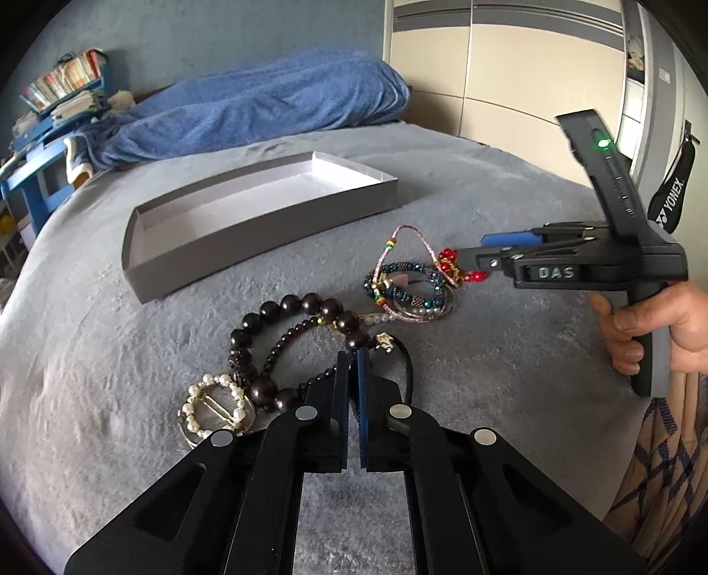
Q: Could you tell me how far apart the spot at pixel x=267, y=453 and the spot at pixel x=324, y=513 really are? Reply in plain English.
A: The Euclidean distance from the spot at pixel x=267, y=453 to the spot at pixel x=324, y=513 measures 65 mm.
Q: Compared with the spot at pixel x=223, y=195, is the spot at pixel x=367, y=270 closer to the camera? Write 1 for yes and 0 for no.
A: 1
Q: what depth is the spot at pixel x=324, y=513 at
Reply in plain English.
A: The camera is separated from the spot at pixel x=324, y=513 by 89 mm.
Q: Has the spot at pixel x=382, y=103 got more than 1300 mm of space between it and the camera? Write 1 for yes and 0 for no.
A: 0
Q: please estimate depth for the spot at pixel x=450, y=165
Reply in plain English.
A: The camera sees the spot at pixel x=450, y=165 at a depth of 506 mm.
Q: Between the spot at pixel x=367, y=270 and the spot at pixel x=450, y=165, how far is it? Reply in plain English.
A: Taking depth into account, the spot at pixel x=450, y=165 and the spot at pixel x=367, y=270 are 425 mm apart.
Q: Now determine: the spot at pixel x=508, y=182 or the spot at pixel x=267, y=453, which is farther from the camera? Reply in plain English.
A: Between the spot at pixel x=508, y=182 and the spot at pixel x=267, y=453, the greater distance from the camera belongs to the spot at pixel x=508, y=182.
